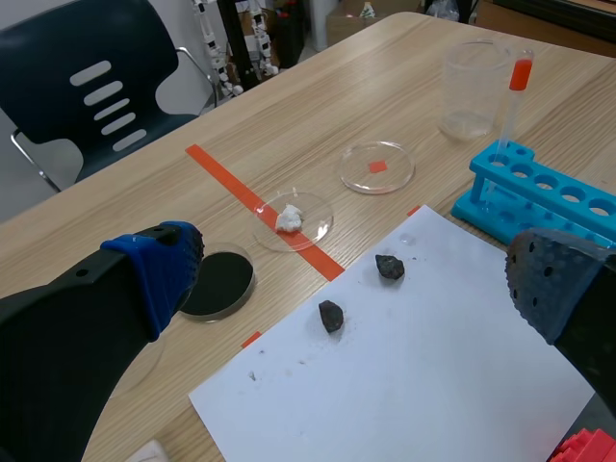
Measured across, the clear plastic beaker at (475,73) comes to 7.0 cm.
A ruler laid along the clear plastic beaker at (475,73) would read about 12.1 cm.
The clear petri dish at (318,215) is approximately 9.1 cm in width.
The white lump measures 2.6 cm across.
